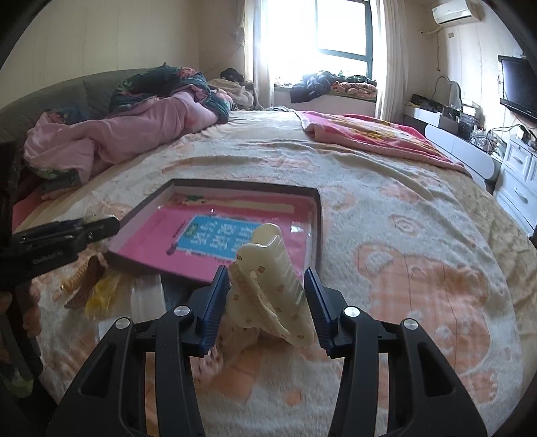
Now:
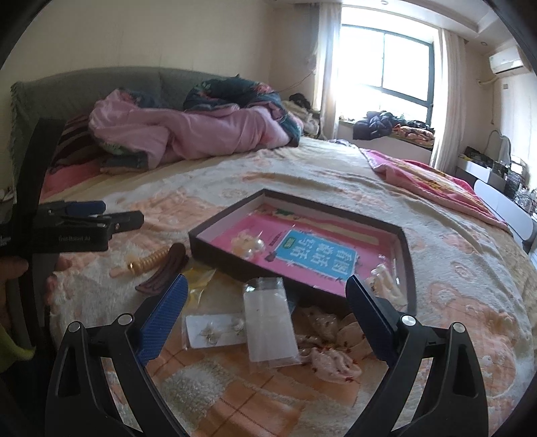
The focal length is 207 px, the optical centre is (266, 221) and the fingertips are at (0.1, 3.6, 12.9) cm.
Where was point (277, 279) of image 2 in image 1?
[156, 276]
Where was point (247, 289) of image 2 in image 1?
[132, 290]
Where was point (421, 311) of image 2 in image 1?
[342, 283]
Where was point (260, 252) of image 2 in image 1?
[163, 247]
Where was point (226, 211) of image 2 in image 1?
[132, 213]
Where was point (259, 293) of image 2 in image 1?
[139, 294]
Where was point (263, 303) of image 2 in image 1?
[142, 302]
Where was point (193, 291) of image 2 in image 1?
[103, 299]
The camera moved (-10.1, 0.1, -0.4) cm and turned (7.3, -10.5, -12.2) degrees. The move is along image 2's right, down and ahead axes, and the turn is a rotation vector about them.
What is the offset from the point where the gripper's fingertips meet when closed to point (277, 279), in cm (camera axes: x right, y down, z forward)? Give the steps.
Same point in image 1: (156, 276)
Lens distortion: too large to triangulate
Estimated depth ~ 20.0 cm
Right of the camera ~ 1.1 cm
Down from the camera ~ 5.8 cm
From the fingertips = (right, down, depth) - fingertips = (1.1, 5.8, 20.0) - (0.1, 3.6, 12.9) = (1.0, 2.2, 7.1) cm
Would closing now pinch that exact spot? no
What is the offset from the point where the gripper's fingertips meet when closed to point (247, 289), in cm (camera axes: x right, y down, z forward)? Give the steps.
Same point in image 1: (132, 290)
Lens distortion: too large to triangulate
Estimated depth ~ 19.1 cm
Right of the camera ~ -1.8 cm
Down from the camera ~ 6.6 cm
From the fingertips = (right, down, depth) - fingertips = (-1.8, 6.6, 19.1) - (0.1, 3.6, 12.9) = (-1.9, 3.0, 6.2) cm
Would closing now pinch that exact spot? no
